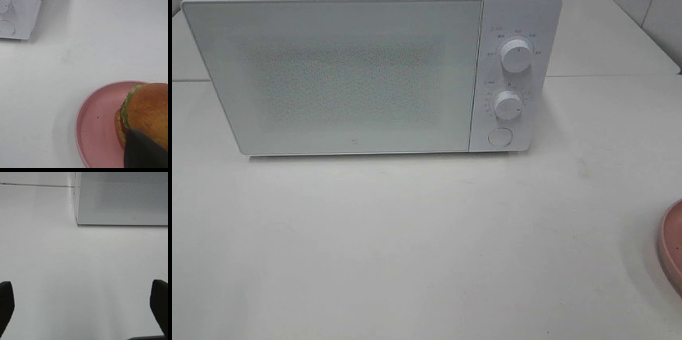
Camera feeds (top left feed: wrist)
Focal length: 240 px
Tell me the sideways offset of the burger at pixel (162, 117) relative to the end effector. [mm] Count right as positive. 122
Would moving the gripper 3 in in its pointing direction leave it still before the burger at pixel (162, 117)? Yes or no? yes
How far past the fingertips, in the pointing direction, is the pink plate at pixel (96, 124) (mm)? 240
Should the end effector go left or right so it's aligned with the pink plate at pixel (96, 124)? right
